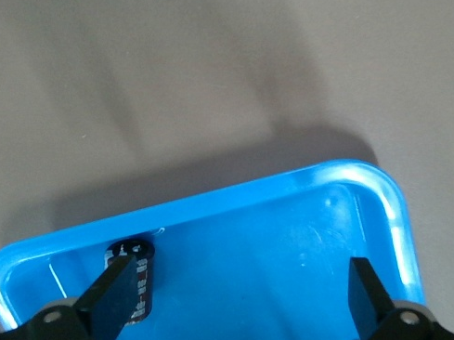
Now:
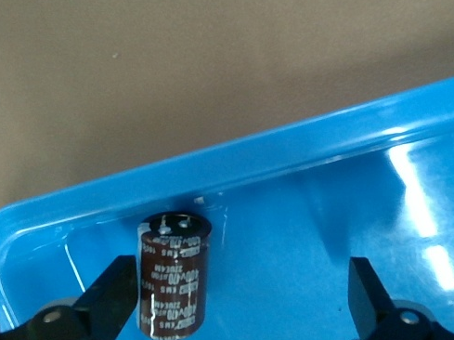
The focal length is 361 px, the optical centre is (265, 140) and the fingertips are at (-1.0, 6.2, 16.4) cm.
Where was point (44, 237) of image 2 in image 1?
[36, 262]
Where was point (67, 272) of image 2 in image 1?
[52, 282]
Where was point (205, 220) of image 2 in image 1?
[151, 245]
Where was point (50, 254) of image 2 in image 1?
[39, 271]
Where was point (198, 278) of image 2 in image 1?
[146, 284]
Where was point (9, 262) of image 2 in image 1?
[12, 279]
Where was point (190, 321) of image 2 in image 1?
[142, 312]
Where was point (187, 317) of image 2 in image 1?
[139, 309]
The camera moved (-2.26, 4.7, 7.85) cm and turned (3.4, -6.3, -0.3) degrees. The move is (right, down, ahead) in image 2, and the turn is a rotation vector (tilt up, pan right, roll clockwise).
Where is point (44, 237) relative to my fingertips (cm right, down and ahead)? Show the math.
Same point in image 1: (36, 262)
Lens distortion: small
With the camera's turn undone = (36, 262) rotated by (-3.4, 6.3, 0.3) degrees = (84, 277)
Parallax in x = 84 − 44 = 40 px
Pixels from centre = 84 − 265 = -181 px
Depth = (focal length × move right − pixels from centre × move ahead) ÷ parallax = (361 × (-2.26) − (-181) × 7.85) ÷ 40 = (-815.86 − (-1420.85)) ÷ 40 = 604.99 ÷ 40 = 15.1 cm
Right of the camera ≈ -9.4 cm
Down from the camera ≈ 4.1 cm
Offset = (right, down, depth) − fingertips = (-9.4, 4.1, 15.1) − (-1.0, 6.2, 16.4) = (-8.4, -2.1, -1.3) cm
Between the fingers? no
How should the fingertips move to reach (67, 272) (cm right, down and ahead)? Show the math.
Same point in image 1: (52, 282)
Lens distortion: small
With the camera's turn undone = (52, 282) rotated by (-3.4, 6.3, 0.3) degrees = (97, 297)
Parallax in x = 97 − 67 = 30 px
Pixels from centre = 97 − 265 = -168 px
Depth = (focal length × move right − pixels from centre × move ahead) ÷ parallax = (361 × (-2.26) − (-168) × 7.85) ÷ 30 = (-815.86 − (-1318.8)) ÷ 30 = 502.94 ÷ 30 = 16.8 cm
Right of the camera = (x − centre x) × depth ÷ focal length = (67 − 265) × 16.8 ÷ 361 = -9.2 cm
Down from the camera = (y − centre y) × depth ÷ focal length = (272 − 140) × 16.8 ÷ 361 = 6.1 cm
Offset = (right, down, depth) − fingertips = (-9.2, 6.1, 16.8) − (-1.0, 6.2, 16.4) = (-8.2, -0.1, 0.4) cm
Between the fingers? no
